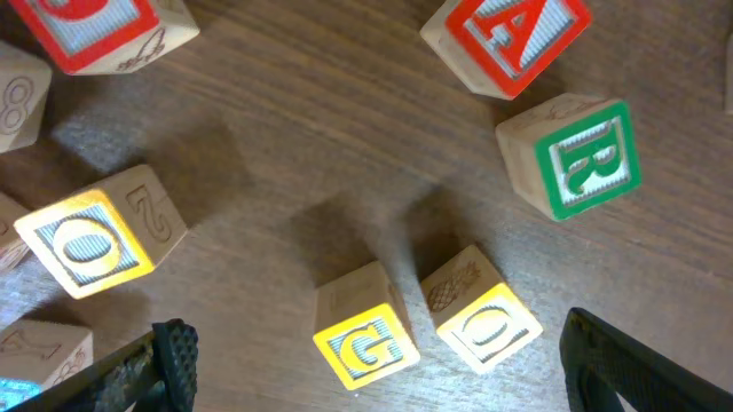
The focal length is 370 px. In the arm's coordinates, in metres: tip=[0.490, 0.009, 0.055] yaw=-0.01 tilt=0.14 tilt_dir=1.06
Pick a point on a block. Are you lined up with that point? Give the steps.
Block: at (362, 338)
Where the gripper would land: (355, 240)
Gap right in the picture ≈ 0.001 m
Gap up in the picture ≈ -0.025 m
Picture right, in the arm's axes = (cos(yaw), sin(yaw)) = (cos(-0.01), sin(-0.01)) = (1.000, -0.010)
Picture up, in the arm's axes = (-sin(yaw), cos(yaw)) = (0.010, 1.000)
Move = gap right · picture right + gap up · picture up = 0.001 · (1.000, -0.010) + (-0.025) · (0.010, 1.000) = (0.001, -0.025) m
New position = tip + move = (0.490, 0.009) + (0.001, -0.025) = (0.491, -0.016) m
Length of the move = √(0.001² + (-0.025)²) = 0.025 m
Lined up (within 0.02 m)? 0.025 ≥ 0.02, so no
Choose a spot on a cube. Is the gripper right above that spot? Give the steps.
Cube: at (487, 326)
Where the gripper would land: (355, 240)
Gap right in the picture ≈ 0.046 m
Gap up in the picture ≈ -0.023 m
Picture right, in the arm's axes = (cos(yaw), sin(yaw)) = (cos(-0.01), sin(-0.01)) = (1.000, -0.010)
Picture up, in the arm's axes = (-sin(yaw), cos(yaw)) = (0.010, 1.000)
Move = gap right · picture right + gap up · picture up = 0.046 · (1.000, -0.010) + (-0.023) · (0.010, 1.000) = (0.046, -0.023) m
New position = tip + move = (0.490, 0.009) + (0.046, -0.023) = (0.536, -0.014) m
Length of the move = √(0.046² + (-0.023)²) = 0.051 m
Lined up (within 0.02 m)? 0.051 ≥ 0.02, so no
